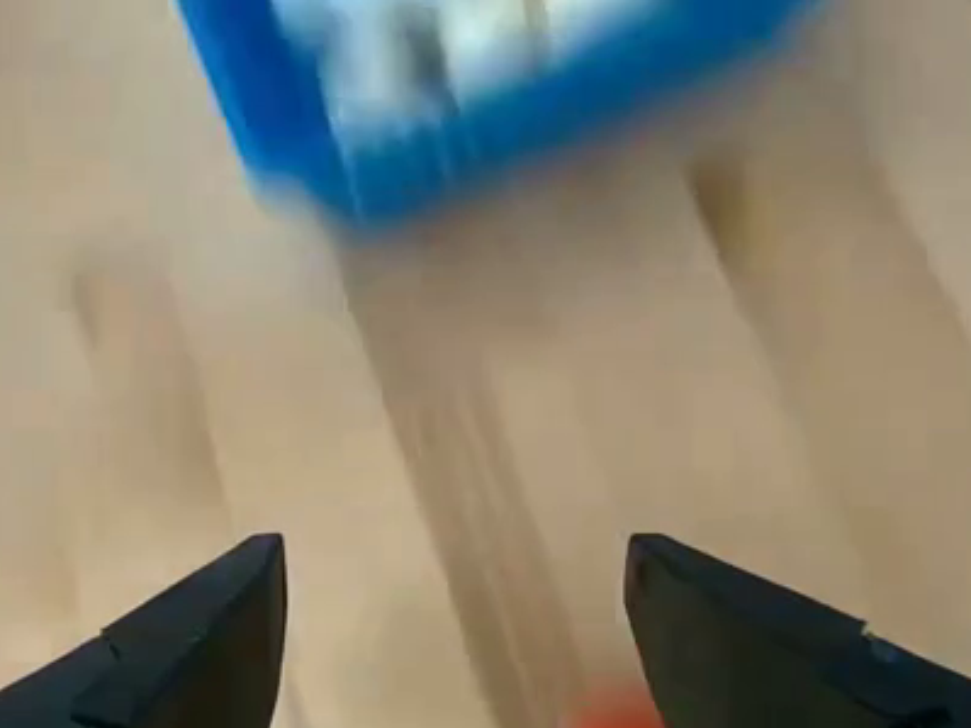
tool tip to the blue basket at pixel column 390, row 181, distance please
Measured at the fingertips, my distance to the blue basket is 11.5 cm.
